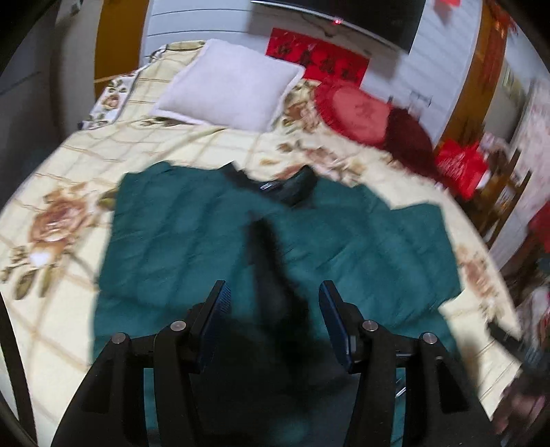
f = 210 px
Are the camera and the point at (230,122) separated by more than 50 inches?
no
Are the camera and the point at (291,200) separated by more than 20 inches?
no
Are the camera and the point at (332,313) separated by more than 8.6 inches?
no
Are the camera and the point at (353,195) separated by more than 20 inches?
no
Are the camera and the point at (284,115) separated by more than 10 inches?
yes
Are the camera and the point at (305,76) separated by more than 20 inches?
yes
